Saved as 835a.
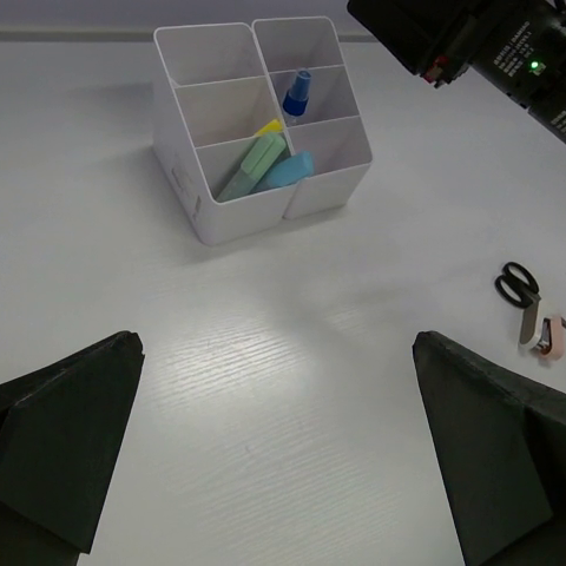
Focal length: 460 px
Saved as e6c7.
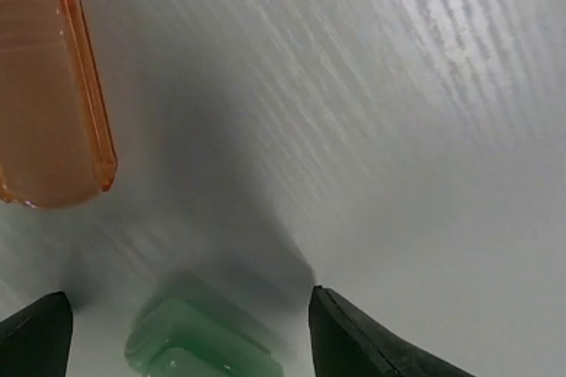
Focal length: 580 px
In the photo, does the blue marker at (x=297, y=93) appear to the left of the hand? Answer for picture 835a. no
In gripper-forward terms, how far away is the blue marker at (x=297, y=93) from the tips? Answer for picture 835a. ~33.2 cm
